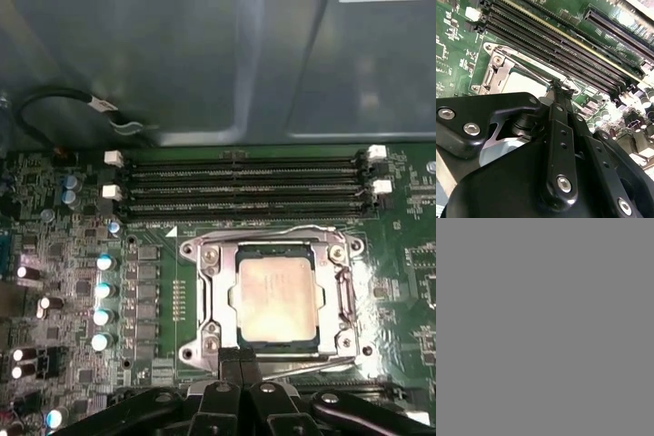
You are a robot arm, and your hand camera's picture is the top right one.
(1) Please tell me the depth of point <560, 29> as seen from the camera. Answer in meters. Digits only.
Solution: 0.117
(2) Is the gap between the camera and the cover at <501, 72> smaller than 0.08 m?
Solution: no
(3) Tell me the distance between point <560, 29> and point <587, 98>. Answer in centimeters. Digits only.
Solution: 9.1
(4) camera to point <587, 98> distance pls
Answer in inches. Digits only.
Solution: 7.5
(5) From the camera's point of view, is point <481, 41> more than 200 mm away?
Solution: no
